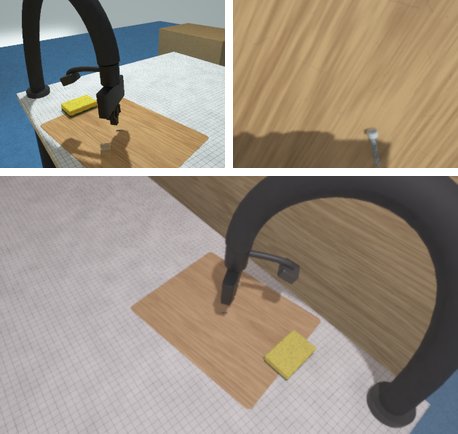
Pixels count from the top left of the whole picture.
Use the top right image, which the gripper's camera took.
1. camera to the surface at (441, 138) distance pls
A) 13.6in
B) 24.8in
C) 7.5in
C
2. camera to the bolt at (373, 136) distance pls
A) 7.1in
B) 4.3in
A
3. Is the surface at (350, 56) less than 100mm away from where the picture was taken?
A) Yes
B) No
B
